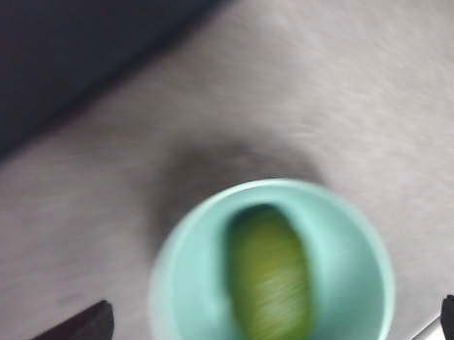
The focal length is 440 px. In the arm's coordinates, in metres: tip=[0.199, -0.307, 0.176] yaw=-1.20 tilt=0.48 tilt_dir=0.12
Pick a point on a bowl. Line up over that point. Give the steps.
Bowl: at (205, 318)
Going straight down, the gripper lands at: (254, 280)
Gap right in the picture ≈ -0.026 m
Gap up in the picture ≈ -0.022 m
Picture right, in the arm's axes = (cos(yaw), sin(yaw)) = (cos(-1.20), sin(-1.20)) = (0.362, -0.932)
Picture up, in the arm's axes = (-sin(yaw), cos(yaw)) = (0.932, 0.362)
Move = gap right × picture right + gap up × picture up = -0.026 × (0.362, -0.932) + (-0.022) × (0.932, 0.362) = (-0.030, 0.016) m
Goal = tip + move = (0.199, -0.307) + (-0.030, 0.016) = (0.169, -0.291) m
Length of the move = √((-0.030)² + 0.016²) = 0.034 m
Lined up already (within 0.02 m)? 0.034 ≥ 0.02, so no
